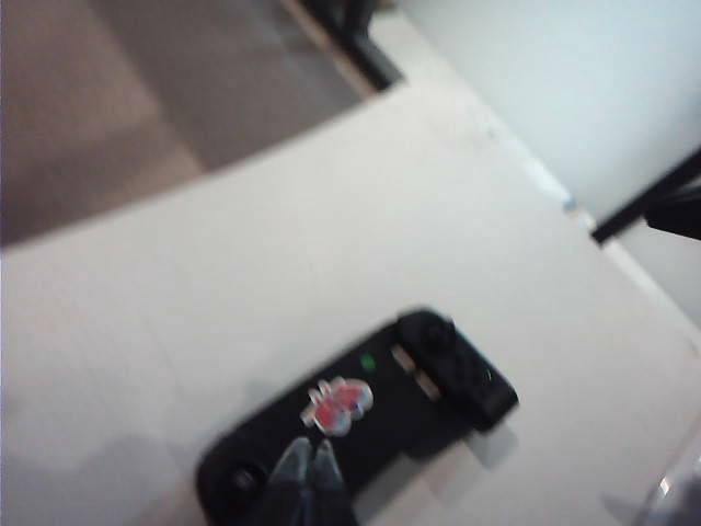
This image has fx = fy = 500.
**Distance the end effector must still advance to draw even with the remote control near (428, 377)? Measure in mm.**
roughly 219 mm

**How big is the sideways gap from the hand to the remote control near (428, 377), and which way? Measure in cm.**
5.8 cm to the right

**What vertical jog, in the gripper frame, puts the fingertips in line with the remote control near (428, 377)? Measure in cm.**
17.4 cm down

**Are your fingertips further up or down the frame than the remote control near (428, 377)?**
down

